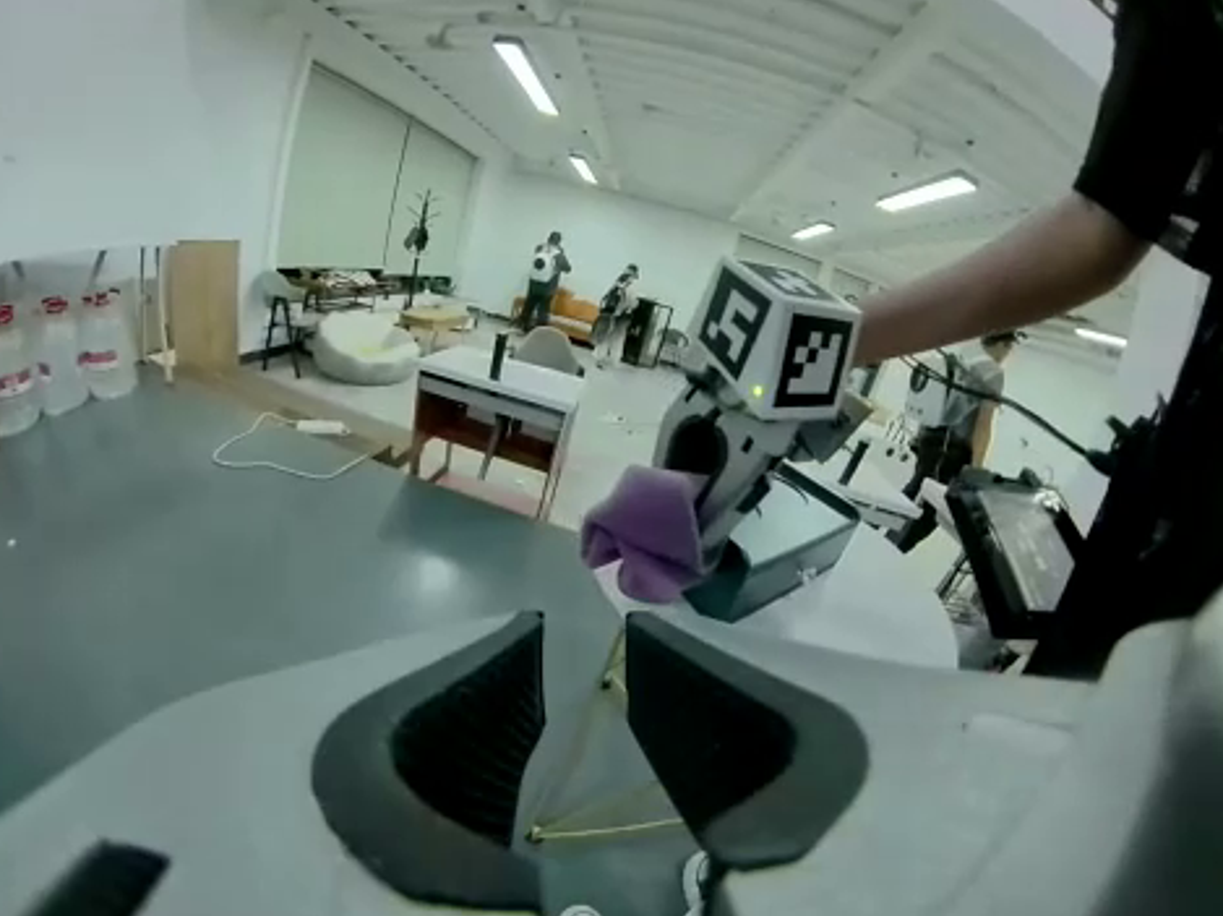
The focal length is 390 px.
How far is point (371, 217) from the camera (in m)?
3.648
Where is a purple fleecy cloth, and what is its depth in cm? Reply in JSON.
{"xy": [648, 520], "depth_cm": 24.2}
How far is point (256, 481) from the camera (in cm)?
117.5
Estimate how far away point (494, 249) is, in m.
5.377
